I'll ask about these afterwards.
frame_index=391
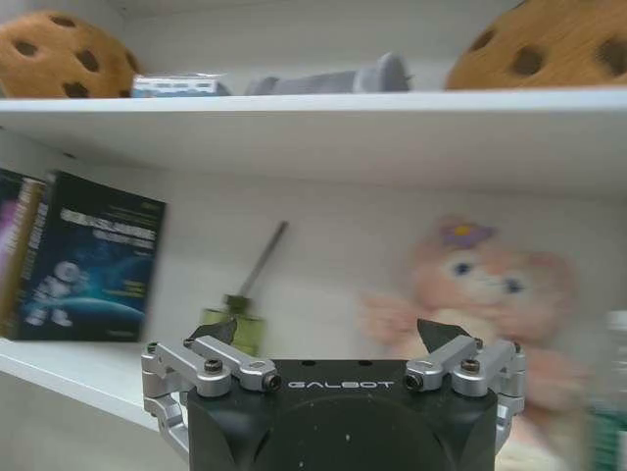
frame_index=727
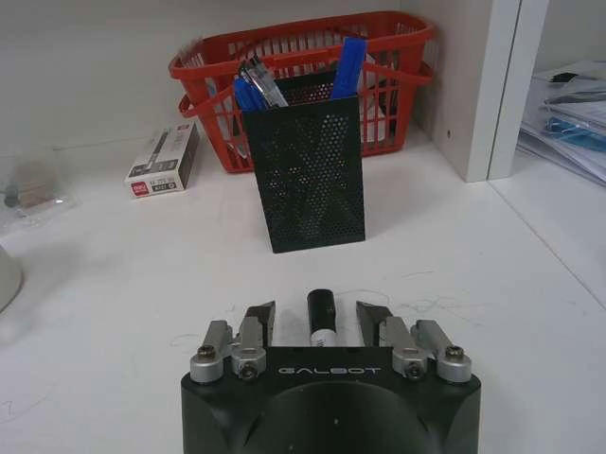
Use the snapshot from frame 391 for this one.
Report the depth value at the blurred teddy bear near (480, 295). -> Estimated at 5.2 centimetres.
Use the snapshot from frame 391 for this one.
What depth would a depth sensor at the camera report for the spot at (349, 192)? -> Roughly 7.3 centimetres from the viewpoint.
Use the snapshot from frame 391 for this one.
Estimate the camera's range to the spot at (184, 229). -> The camera is 8.6 centimetres from the spot at (184, 229).
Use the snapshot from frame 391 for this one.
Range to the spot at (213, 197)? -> Roughly 8.4 centimetres from the viewpoint.
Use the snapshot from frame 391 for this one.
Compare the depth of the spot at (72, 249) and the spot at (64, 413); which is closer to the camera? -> The spot at (72, 249) is closest.
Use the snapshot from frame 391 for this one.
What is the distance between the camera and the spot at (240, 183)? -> About 8.1 centimetres from the camera.
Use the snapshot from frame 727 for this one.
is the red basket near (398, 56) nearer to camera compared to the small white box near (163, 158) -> yes
